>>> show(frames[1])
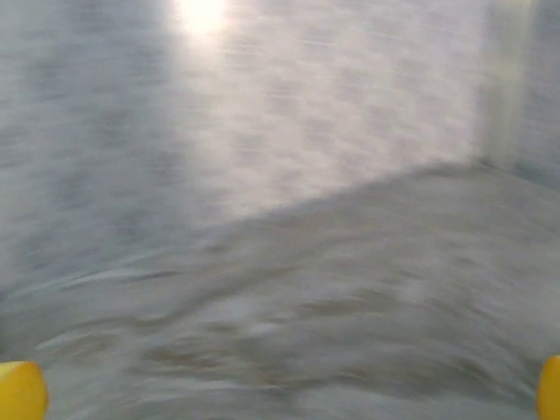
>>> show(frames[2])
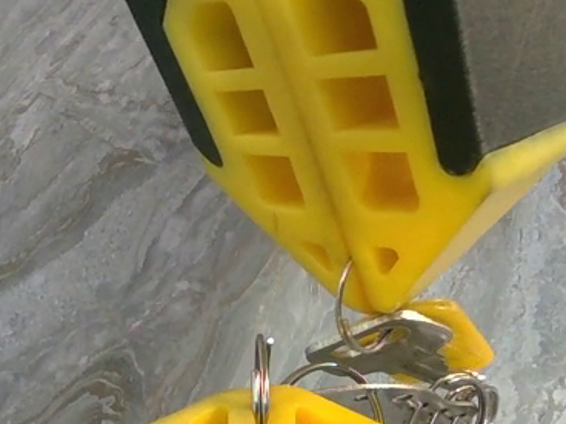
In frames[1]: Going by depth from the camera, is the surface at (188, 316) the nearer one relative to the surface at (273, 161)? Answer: yes
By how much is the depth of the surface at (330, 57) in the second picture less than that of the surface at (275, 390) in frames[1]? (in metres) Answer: 0.343 m
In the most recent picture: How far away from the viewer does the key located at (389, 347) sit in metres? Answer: 0.121 m
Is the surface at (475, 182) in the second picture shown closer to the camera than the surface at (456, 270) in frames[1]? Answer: yes
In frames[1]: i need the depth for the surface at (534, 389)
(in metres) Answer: 0.405 m
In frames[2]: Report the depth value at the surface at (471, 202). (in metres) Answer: 0.075 m
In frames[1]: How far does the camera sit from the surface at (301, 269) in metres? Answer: 0.583 m
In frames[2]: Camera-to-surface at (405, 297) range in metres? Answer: 0.095 m
